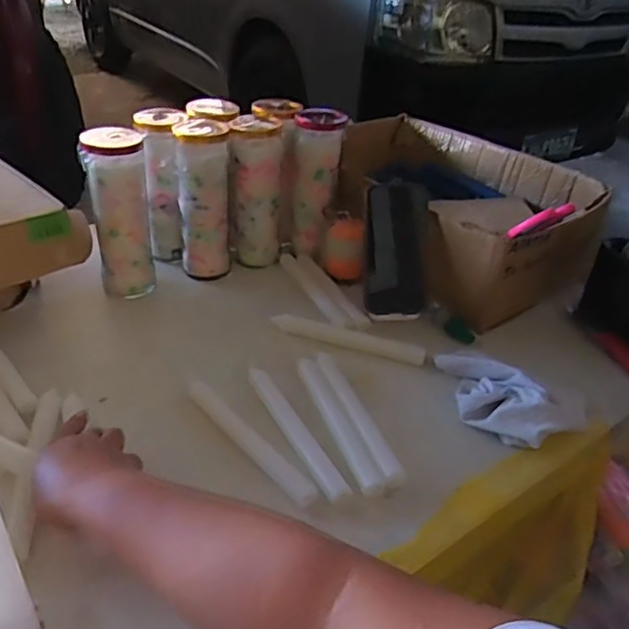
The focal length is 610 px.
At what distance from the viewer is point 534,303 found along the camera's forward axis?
818mm

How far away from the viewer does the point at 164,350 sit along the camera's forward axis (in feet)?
2.39

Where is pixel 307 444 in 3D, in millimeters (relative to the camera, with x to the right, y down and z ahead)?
(-7, 127, 588)

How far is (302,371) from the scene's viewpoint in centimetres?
69.0

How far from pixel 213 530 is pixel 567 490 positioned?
16.59 inches

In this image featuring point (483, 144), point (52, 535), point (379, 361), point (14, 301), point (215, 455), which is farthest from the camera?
point (483, 144)

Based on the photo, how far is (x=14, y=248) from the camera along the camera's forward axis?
28.18 inches

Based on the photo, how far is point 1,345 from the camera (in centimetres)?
70.3

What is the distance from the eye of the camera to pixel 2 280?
0.72 meters

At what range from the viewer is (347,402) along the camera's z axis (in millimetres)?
644

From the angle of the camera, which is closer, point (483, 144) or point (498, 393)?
point (498, 393)

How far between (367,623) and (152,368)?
45.5 cm

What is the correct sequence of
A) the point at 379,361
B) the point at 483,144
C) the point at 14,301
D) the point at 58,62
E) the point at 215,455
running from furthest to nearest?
the point at 58,62
the point at 483,144
the point at 14,301
the point at 379,361
the point at 215,455

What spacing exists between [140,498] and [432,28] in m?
2.35

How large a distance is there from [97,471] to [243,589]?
16.6 centimetres

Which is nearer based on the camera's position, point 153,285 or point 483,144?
point 153,285

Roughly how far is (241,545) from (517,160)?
0.86m

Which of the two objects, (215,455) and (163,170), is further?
(163,170)

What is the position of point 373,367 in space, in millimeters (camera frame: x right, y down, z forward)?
(68, 60, 694)

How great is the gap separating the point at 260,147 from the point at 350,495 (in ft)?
1.61

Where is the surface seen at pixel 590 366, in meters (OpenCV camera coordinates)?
(0.354, 0.066, 0.786)

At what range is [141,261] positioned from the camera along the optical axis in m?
0.80

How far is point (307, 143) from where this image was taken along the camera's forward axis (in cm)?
84.8
